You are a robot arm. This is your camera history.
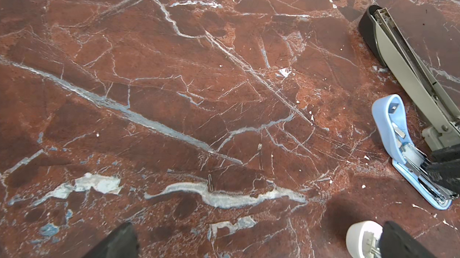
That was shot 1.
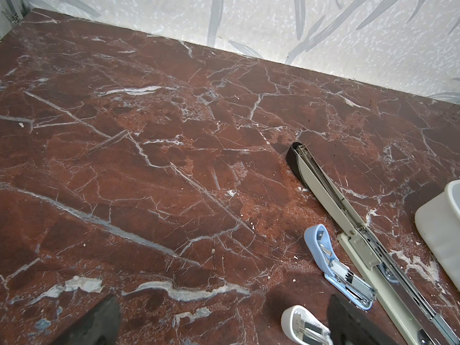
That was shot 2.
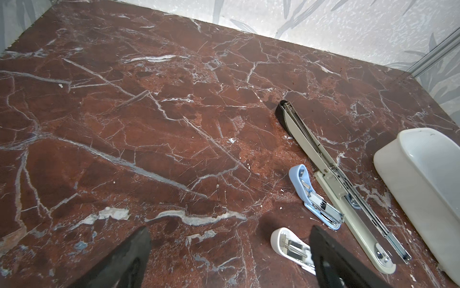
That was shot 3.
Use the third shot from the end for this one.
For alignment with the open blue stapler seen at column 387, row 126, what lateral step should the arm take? right 10.9 cm
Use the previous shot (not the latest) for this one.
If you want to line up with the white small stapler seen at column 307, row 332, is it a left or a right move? right
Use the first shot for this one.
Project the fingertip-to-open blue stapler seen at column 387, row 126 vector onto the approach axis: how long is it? about 10.9 cm
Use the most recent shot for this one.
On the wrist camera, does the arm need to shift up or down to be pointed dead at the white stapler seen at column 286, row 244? down
